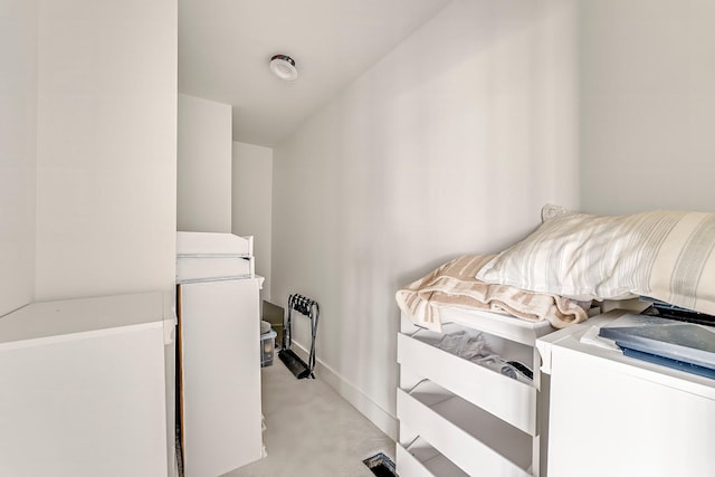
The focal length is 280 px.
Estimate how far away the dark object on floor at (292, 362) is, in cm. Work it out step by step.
Endpoints: (281, 349), (308, 378)
Actual size ≈ 37.3 cm
Apparent size = √((308 - 281)² + (378 - 349)²) = 40 px
Depth = focal length · actual size / apparent size = 280 · 37.3 / 40 = 261.1 cm
